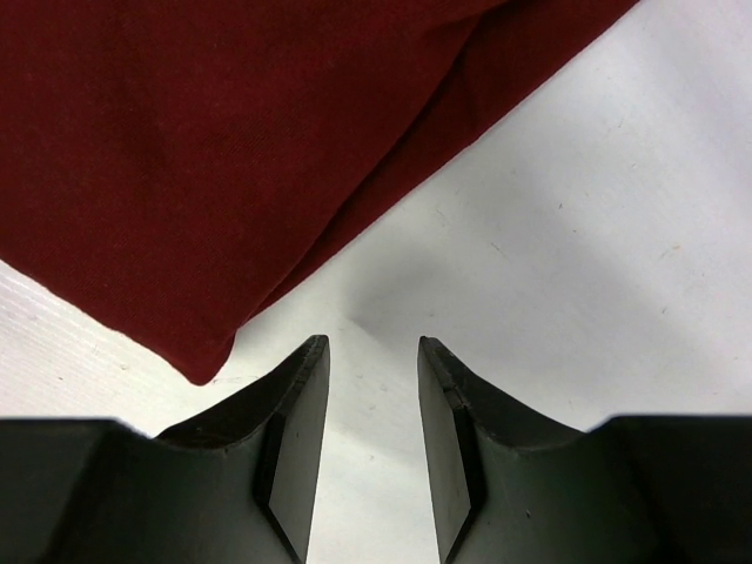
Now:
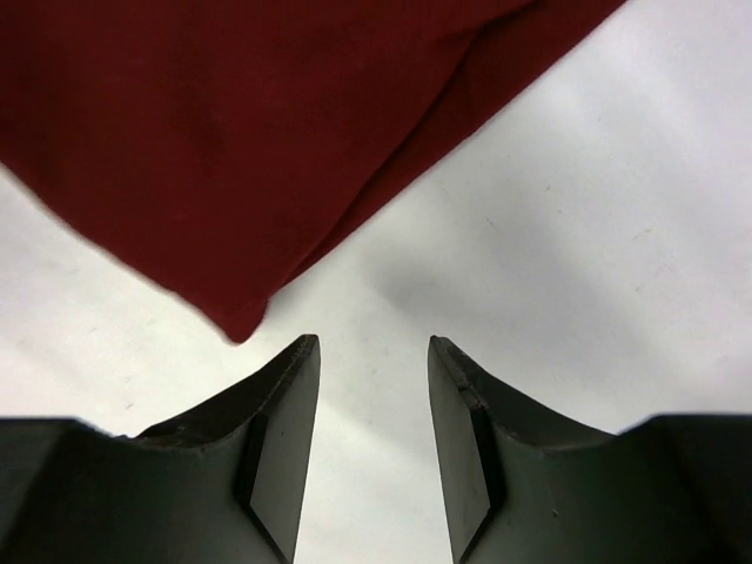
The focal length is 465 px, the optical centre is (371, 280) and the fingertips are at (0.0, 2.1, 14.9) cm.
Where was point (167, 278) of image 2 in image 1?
[109, 315]
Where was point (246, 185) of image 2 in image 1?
[197, 210]
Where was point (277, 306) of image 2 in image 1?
[245, 340]
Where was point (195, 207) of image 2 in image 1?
[137, 237]
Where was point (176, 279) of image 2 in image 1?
[120, 316]
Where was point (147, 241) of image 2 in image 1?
[83, 278]
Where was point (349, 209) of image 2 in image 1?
[324, 235]
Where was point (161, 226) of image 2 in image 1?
[98, 260]
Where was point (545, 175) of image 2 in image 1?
[557, 191]
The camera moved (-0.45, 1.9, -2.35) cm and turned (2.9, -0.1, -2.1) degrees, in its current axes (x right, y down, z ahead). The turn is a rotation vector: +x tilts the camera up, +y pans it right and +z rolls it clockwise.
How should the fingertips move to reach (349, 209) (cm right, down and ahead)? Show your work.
Match in image 1: (324, 235)
Lens distortion: small
With the camera's turn undone = (324, 235) rotated by (-2.9, 0.1, 2.1) degrees = (326, 257)
Shift in y = 257 - 209 = 48 px
Pixels from centre = 257 - 280 = -23 px
Depth = (focal length * move down - pixels from centre * move ahead) / shift = (465 * 1.9 - (-23) * (-2.35)) / 48 = (883.5 - 54.05) / 48 = 829.45 / 48 = 17.3 cm
Right of the camera = (x - centre x) * depth / focal length = (349 - 371) * 17.3 / 465 = -0.8 cm
Down from the camera = (y - centre y) * depth / focal length = (209 - 280) * 17.3 / 465 = -2.6 cm
Offset = (right, down, depth) - fingertips = (-0.8, -2.6, 17.3) - (0.0, 2.1, 14.9) = (-0.8, -4.7, 2.4) cm
Is that point where the fingertips would close? no
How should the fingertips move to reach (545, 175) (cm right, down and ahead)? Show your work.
Match in image 1: (557, 191)
Lens distortion: small
With the camera's turn undone = (557, 191) rotated by (-2.9, 0.1, 2.1) degrees = (559, 222)
Shift in y = 222 - 175 = 47 px
Pixels from centre = 222 - 280 = -58 px
Depth = (focal length * move down - pixels from centre * move ahead) / shift = (465 * 1.9 - (-58) * (-2.35)) / 47 = (883.5 - 136.3) / 47 = 747.2 / 47 = 15.9 cm
Right of the camera = (x - centre x) * depth / focal length = (545 - 371) * 15.9 / 465 = 5.9 cm
Down from the camera = (y - centre y) * depth / focal length = (175 - 280) * 15.9 / 465 = -3.6 cm
Offset = (right, down, depth) - fingertips = (5.9, -3.6, 15.9) - (0.0, 2.1, 14.9) = (5.9, -5.7, 1.0) cm
Is that point where the fingertips would close? no
